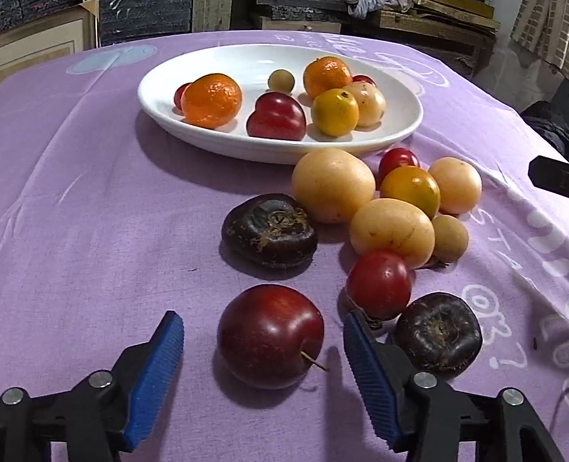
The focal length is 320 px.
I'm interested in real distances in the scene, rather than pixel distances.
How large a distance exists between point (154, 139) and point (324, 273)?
18.0cm

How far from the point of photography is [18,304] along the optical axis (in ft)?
0.42

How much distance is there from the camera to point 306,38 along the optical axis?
56.3cm

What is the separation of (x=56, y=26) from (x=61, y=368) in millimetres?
1356

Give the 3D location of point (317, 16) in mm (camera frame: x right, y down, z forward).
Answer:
(155, -917, 1148)

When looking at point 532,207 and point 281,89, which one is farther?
point 281,89

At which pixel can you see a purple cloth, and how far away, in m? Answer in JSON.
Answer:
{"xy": [55, 219], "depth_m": 0.173}

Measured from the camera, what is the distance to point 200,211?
0.19 metres

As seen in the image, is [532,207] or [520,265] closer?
[520,265]

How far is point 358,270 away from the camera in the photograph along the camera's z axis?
14.0 centimetres

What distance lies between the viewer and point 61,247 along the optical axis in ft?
0.52

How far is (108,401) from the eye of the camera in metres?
0.06

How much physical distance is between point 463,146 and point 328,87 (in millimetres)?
161

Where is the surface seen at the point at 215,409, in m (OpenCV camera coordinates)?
(-0.027, 0.072, 0.113)

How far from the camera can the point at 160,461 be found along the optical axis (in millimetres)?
94

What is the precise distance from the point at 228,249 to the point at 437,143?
22.2 centimetres

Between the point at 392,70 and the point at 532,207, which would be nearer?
the point at 532,207

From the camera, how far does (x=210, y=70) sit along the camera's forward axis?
32.0cm
